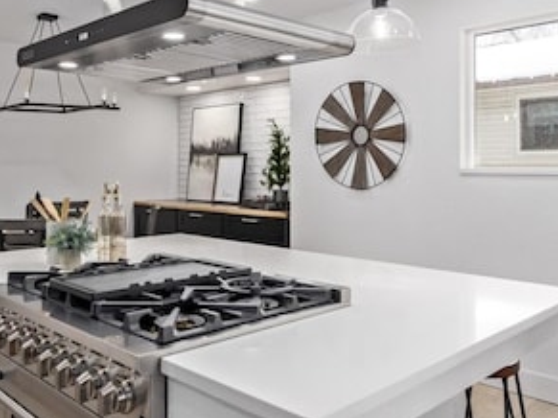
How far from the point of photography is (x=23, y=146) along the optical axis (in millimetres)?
5373

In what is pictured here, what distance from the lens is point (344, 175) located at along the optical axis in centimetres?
430

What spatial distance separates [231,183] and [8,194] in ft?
7.09

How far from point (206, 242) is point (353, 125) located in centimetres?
173

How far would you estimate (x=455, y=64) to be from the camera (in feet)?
12.2

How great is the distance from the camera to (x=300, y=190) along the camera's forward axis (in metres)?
4.61

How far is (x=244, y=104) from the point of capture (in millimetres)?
6232

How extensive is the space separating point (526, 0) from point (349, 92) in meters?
1.25

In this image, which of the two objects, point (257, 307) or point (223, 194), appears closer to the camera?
point (257, 307)

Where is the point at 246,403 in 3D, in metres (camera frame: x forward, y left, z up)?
(1.02, 0.06, -0.32)

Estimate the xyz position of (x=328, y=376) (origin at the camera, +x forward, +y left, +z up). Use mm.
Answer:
(1116, -84, -298)

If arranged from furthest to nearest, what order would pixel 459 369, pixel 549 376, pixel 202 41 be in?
pixel 549 376 > pixel 202 41 > pixel 459 369

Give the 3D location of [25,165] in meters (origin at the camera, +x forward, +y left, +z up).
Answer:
(5.40, 2.38, 0.41)

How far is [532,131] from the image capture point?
3572mm

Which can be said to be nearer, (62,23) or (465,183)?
(465,183)

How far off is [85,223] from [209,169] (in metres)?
4.38

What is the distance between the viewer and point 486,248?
3666 millimetres

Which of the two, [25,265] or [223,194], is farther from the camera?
[223,194]

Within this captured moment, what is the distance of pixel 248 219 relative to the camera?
17.7ft

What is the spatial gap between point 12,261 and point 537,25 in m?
3.07

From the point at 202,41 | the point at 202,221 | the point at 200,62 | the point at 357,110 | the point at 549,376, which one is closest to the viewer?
the point at 202,41

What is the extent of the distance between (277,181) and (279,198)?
0.77ft

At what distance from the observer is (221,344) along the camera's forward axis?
1.29 metres
